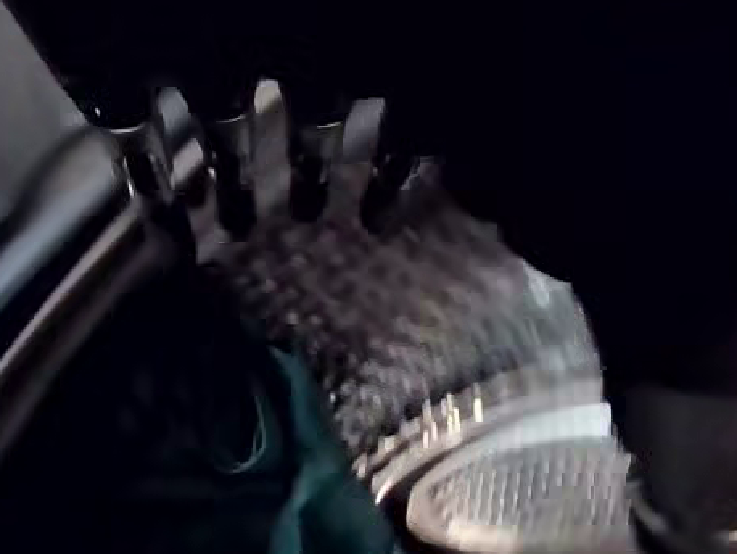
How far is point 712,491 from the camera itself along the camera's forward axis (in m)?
0.082

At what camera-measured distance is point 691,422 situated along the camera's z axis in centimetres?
7.4

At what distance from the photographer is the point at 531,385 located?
13.1 centimetres

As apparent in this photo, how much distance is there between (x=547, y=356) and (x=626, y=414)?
45mm

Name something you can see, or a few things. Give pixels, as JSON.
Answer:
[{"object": "drum", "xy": [446, 318]}]

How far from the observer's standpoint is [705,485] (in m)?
0.082

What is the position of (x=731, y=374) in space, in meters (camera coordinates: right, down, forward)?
(0.047, 0.013, 0.067)

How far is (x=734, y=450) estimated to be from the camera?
75 millimetres

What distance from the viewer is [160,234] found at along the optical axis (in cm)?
7.5

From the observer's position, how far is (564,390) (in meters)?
0.128

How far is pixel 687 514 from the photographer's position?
8.7 cm

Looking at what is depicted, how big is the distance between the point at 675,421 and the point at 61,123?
0.321 feet

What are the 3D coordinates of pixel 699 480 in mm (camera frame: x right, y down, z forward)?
(52, 32, 81)
